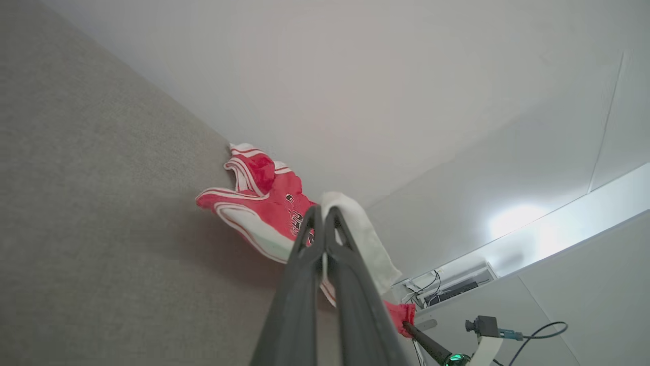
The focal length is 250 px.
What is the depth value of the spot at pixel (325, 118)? 0.588 m
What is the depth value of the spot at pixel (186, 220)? 0.242 m
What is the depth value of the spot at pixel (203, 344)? 0.191 m
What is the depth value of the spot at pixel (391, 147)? 0.690 m
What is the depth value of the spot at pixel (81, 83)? 0.234 m
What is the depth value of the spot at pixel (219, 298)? 0.223 m
